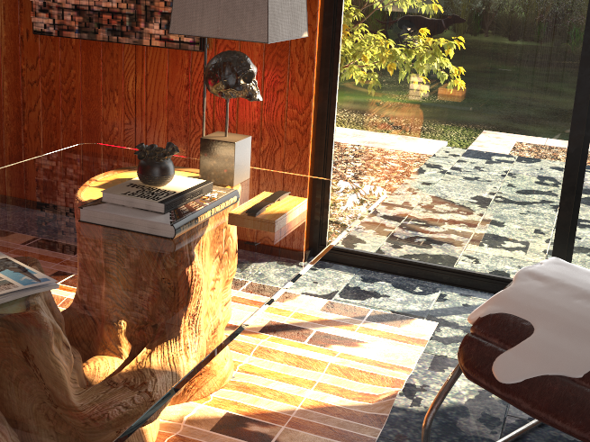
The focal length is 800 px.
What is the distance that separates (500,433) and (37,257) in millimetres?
1435

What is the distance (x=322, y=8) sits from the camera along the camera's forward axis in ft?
10.9

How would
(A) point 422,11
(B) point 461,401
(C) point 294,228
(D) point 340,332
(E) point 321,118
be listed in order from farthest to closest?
(E) point 321,118 → (A) point 422,11 → (D) point 340,332 → (B) point 461,401 → (C) point 294,228

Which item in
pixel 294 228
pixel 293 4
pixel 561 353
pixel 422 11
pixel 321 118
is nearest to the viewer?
pixel 561 353

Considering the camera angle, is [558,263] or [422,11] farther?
[422,11]

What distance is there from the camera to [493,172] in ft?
10.8

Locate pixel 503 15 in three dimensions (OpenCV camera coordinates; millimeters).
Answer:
(827, -811, 3103)

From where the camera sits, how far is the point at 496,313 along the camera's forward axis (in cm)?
209

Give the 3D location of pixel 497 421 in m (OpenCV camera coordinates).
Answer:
(0.62, 0.61, 2.46)

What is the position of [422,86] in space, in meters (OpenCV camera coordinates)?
(0.53, -0.56, 3.30)

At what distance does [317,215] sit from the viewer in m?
2.23

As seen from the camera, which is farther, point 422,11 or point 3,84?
point 3,84

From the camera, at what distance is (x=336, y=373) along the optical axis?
2.68 m

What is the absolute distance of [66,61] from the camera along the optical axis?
3.82 m

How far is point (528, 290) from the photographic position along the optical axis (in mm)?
2114

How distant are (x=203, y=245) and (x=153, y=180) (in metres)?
0.30

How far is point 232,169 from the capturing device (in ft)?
8.02

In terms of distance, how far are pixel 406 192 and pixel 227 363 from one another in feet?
4.14

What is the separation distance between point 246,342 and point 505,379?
1123 mm

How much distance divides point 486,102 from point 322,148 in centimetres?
75

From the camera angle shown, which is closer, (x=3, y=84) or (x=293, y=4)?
(x=293, y=4)

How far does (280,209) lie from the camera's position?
2.16 meters

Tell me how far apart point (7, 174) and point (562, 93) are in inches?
81.5
